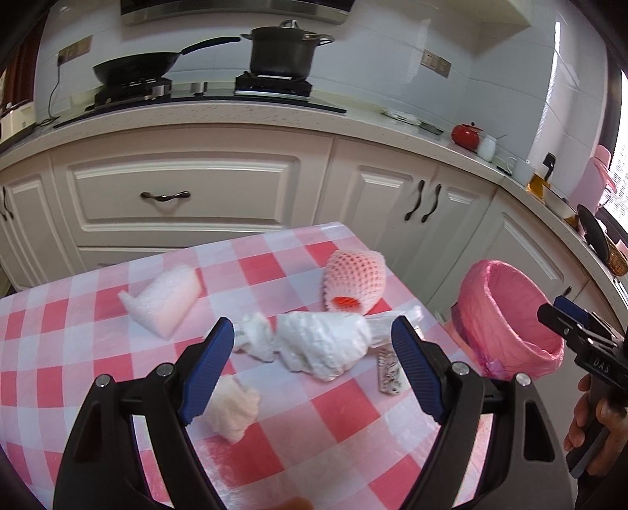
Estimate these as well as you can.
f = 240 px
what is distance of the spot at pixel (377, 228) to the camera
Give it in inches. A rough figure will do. 26 inches
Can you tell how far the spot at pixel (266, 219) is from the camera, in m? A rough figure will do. 0.58 metres
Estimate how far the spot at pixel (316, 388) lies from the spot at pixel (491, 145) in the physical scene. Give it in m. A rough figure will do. 1.05 metres
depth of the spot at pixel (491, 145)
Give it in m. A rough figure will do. 0.70 metres
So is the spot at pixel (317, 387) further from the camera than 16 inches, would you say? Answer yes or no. No
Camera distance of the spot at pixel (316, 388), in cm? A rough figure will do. 23 centimetres
